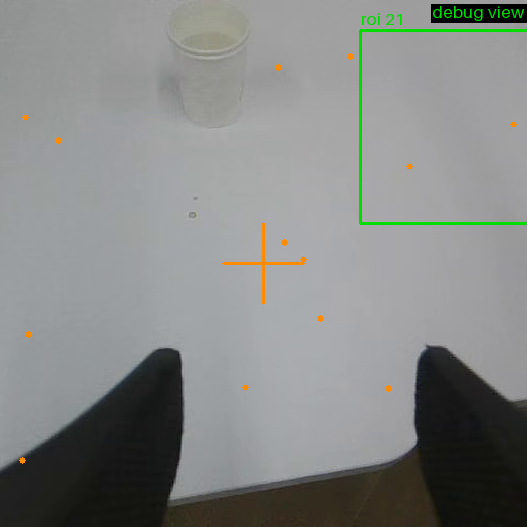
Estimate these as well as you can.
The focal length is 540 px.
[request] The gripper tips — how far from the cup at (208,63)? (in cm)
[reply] Approx. 36.6 cm.
